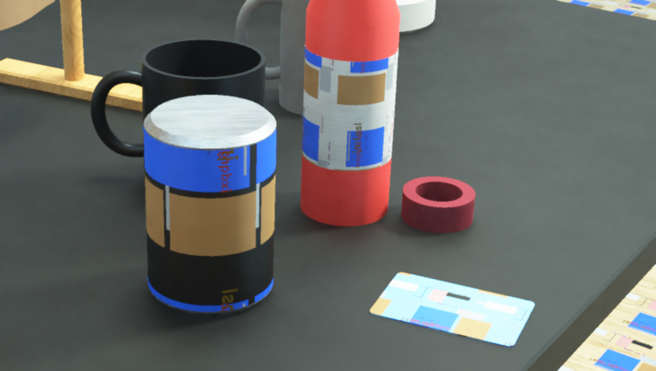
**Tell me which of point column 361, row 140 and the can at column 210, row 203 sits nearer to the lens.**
the can at column 210, row 203

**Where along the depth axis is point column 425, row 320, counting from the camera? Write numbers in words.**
seven hundred one millimetres

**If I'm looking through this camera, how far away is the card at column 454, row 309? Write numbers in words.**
seven hundred thirteen millimetres

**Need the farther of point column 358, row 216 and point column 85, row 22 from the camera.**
point column 85, row 22

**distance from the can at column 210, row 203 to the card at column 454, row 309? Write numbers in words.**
one hundred sixty millimetres

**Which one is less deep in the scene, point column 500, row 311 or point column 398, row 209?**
point column 500, row 311

